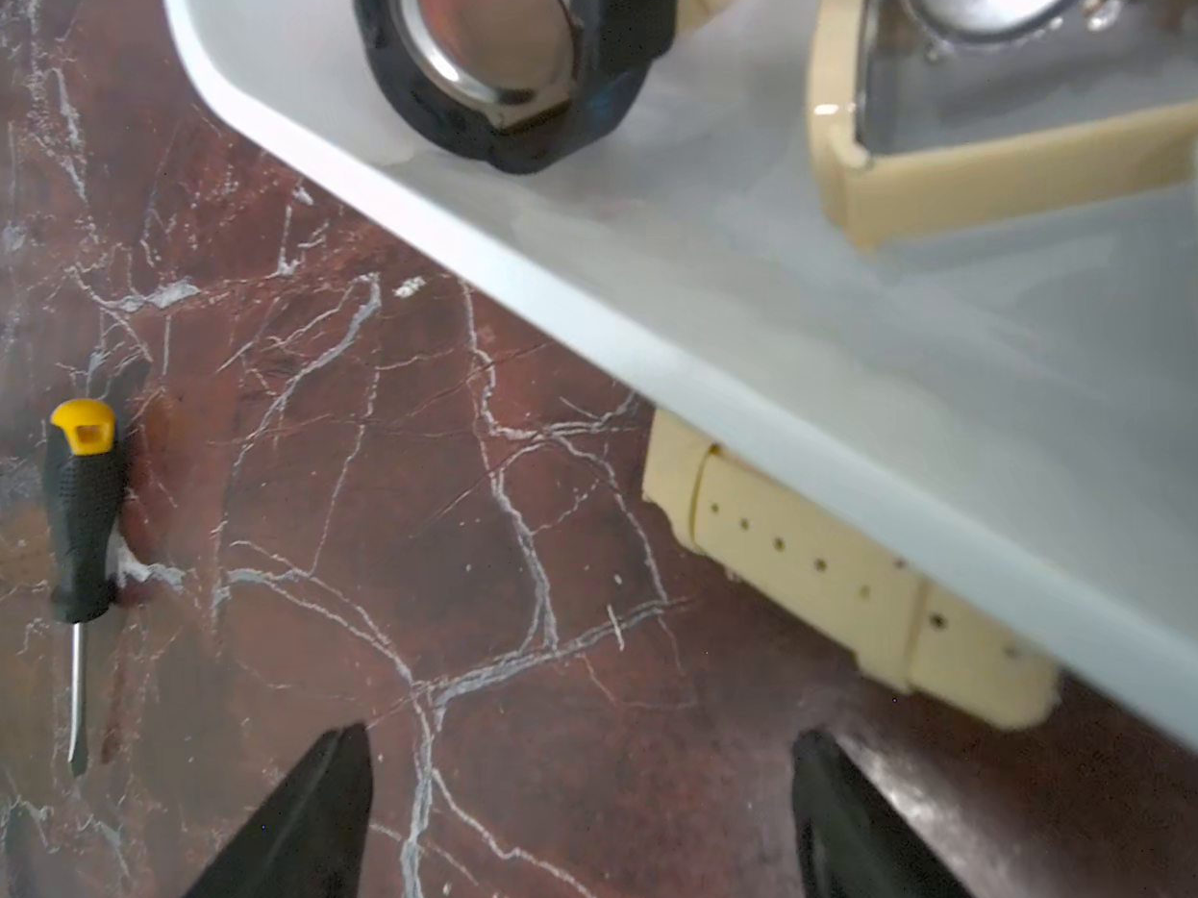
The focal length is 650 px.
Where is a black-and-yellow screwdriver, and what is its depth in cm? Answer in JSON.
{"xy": [81, 456], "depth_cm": 25.4}
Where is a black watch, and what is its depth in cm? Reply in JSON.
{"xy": [511, 75], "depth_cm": 12.9}
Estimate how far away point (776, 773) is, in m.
0.126
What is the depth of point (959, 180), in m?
0.082
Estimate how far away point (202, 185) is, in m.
0.237
